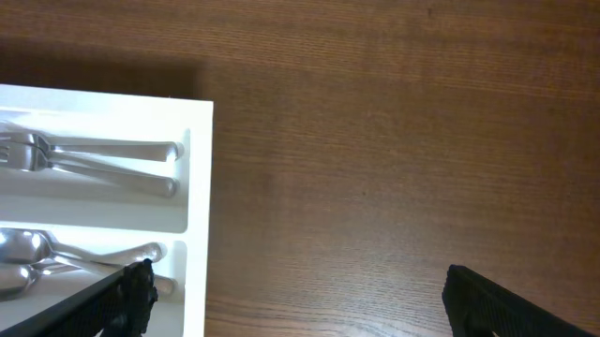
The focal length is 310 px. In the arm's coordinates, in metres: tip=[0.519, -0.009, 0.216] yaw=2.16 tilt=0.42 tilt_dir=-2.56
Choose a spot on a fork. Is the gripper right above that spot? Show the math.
Fork: pixel (22, 157)
Where the gripper would land: (298, 200)
Error right in the picture ≈ -0.275 m
Error up in the picture ≈ 0.043 m
Picture right, in the arm's axes = (cos(yaw), sin(yaw)) = (cos(2.16), sin(2.16)) = (-0.556, 0.831)
Picture up, in the arm's axes = (-sin(yaw), cos(yaw)) = (-0.831, -0.556)
Move = error right × picture right + error up × picture up = -0.275 × (-0.556, 0.831) + 0.043 × (-0.831, -0.556) = (0.117, -0.252) m
New position = tip + move = (0.519, -0.009) + (0.117, -0.252) = (0.636, -0.261) m
Distance to move = √(0.117² + (-0.252)²) = 0.278 m
Lined up (within 0.02 m)? 0.278 ≥ 0.02, so no
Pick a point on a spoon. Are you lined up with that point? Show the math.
Spoon: pixel (25, 248)
Where the gripper would land: (298, 200)
Error right in the picture ≈ -0.274 m
Error up in the picture ≈ -0.049 m
Picture right, in the arm's axes = (cos(yaw), sin(yaw)) = (cos(2.16), sin(2.16)) = (-0.556, 0.831)
Picture up, in the arm's axes = (-sin(yaw), cos(yaw)) = (-0.831, -0.556)
Move = error right × picture right + error up × picture up = -0.274 × (-0.556, 0.831) + (-0.049) × (-0.831, -0.556) = (0.193, -0.200) m
New position = tip + move = (0.519, -0.009) + (0.193, -0.200) = (0.712, -0.209) m
Distance to move = √(0.193² + (-0.200)²) = 0.278 m
Lined up (within 0.02 m)? 0.278 ≥ 0.02, so no
